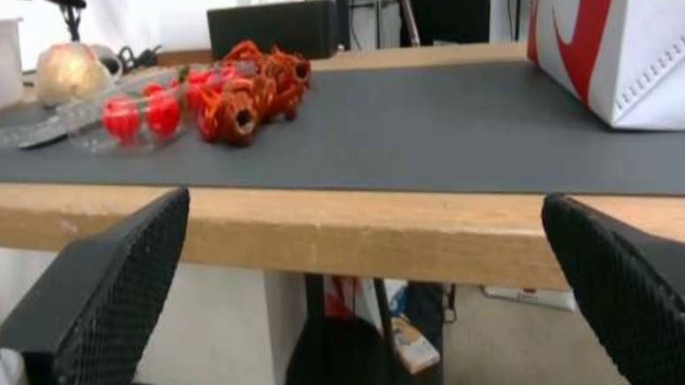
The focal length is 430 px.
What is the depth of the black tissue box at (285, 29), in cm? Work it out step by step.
Physical size ≈ 23.9 cm
Endpoints: (210, 32), (337, 28)
Apparent size = √((337 − 210)² + (32 − 28)²) = 127 px
Distance = focal length × physical size / apparent size = 430 × 23.9 / 127 = 80.9 cm
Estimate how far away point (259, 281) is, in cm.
110.6
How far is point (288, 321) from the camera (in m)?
1.248
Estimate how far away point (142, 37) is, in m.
0.996
